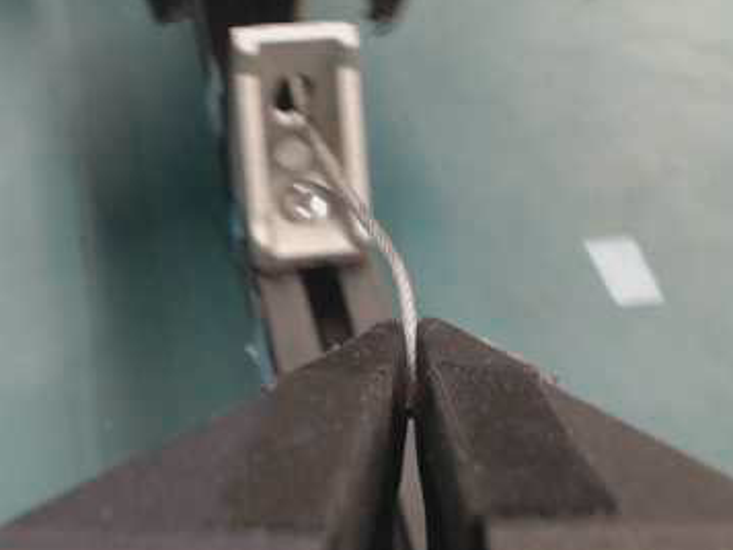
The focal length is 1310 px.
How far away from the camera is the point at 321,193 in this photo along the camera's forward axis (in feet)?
0.702

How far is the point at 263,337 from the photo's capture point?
0.665ft

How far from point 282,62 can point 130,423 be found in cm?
6.9

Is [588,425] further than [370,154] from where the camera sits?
No

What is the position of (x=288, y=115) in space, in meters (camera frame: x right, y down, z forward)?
(-0.013, -0.026, 0.215)

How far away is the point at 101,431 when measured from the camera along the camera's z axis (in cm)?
15.1

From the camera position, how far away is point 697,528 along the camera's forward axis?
6.5 cm

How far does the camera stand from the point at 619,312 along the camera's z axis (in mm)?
255

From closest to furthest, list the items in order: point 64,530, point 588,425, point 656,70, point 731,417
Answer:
point 64,530 < point 588,425 < point 731,417 < point 656,70

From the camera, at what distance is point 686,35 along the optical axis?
32.2cm

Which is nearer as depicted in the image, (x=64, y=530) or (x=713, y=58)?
(x=64, y=530)

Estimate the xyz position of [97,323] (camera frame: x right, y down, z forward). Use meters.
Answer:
(-0.050, 0.009, 0.244)

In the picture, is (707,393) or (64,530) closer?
(64,530)

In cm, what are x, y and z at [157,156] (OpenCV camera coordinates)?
(-4.4, -2.5, 27.7)

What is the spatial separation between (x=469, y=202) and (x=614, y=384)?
0.054 meters

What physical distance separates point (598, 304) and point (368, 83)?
3.19 inches

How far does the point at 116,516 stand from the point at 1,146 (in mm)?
219

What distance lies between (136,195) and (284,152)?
0.063 metres

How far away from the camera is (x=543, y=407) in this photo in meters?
0.095

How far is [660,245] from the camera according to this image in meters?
0.269

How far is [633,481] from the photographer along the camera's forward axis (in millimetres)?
75

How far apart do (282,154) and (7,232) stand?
73 mm

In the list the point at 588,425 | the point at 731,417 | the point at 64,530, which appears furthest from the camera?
the point at 731,417
